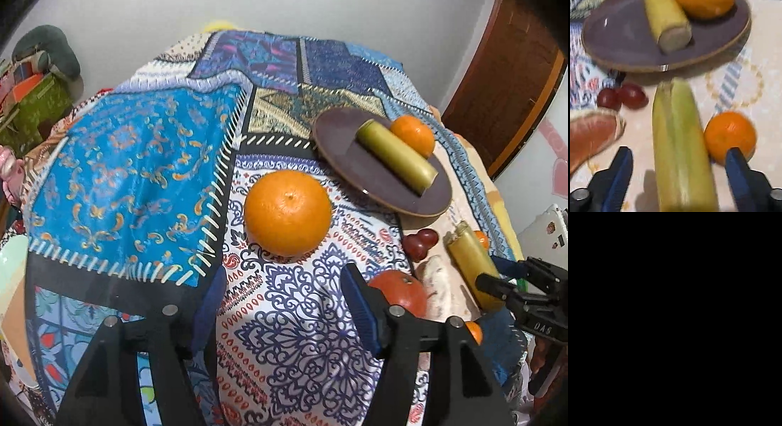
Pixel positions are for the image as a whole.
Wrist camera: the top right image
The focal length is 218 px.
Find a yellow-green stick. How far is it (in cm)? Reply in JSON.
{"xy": [668, 18], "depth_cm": 18.8}
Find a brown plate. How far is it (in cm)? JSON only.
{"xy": [621, 32], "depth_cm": 23.6}
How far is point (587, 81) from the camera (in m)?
0.210
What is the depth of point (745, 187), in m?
0.084
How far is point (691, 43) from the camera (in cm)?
21.0
